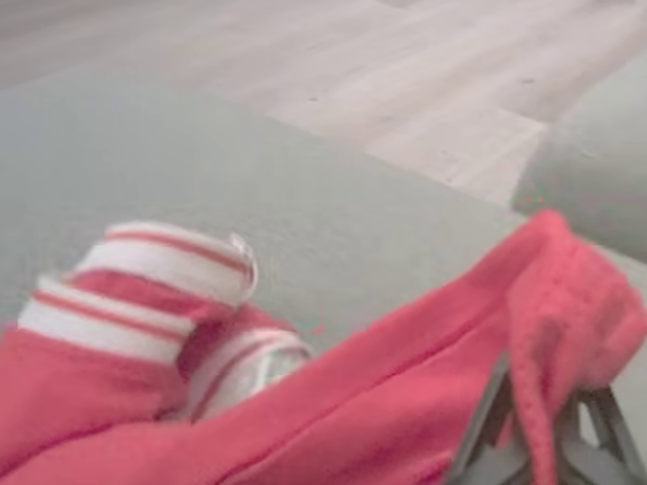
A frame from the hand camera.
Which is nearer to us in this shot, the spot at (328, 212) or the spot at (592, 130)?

the spot at (328, 212)

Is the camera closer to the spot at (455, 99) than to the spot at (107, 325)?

no

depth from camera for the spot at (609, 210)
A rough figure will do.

55 cm

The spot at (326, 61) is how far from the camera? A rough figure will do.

160 cm

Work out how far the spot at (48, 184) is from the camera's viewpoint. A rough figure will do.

51 cm

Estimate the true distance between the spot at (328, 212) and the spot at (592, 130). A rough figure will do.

28 cm

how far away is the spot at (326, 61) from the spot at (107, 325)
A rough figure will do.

142 cm

